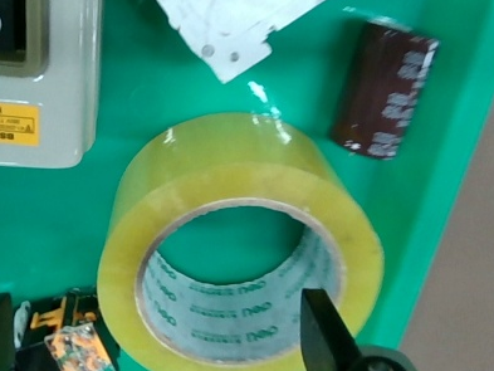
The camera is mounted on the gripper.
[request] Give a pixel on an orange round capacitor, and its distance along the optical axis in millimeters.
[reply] There isn't an orange round capacitor in this view.
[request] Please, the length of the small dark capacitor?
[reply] About 51 millimetres.
